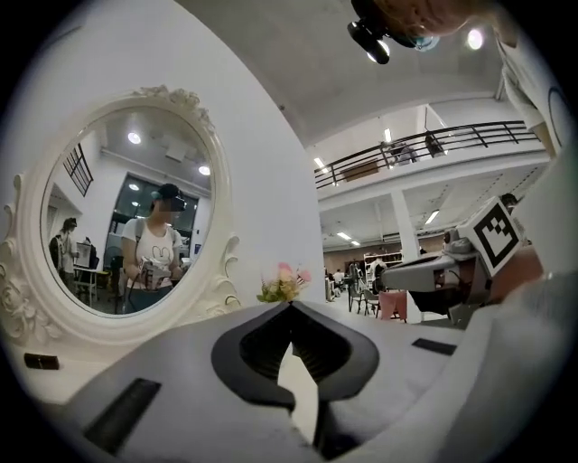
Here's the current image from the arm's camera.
[request] Please identify which of the spot at (341,169) and the spot at (263,259) is nearest the camera.
[reply] The spot at (263,259) is in front.
[request] Looking at this photo, what's the depth of the spot at (375,307), in mm?
[reply] About 2914 millimeters from the camera.
[request] Need the farther of the spot at (270,221) and the spot at (258,280) from the camera.
[reply] The spot at (270,221), by depth.
[request] Find out if the spot at (237,189) is farther than 590 millimeters from the camera
(yes/no)
[reply] No.
[request] Would you say the spot at (172,150) lies more than 620 millimeters from where the camera is? (yes/no)
[reply] No.
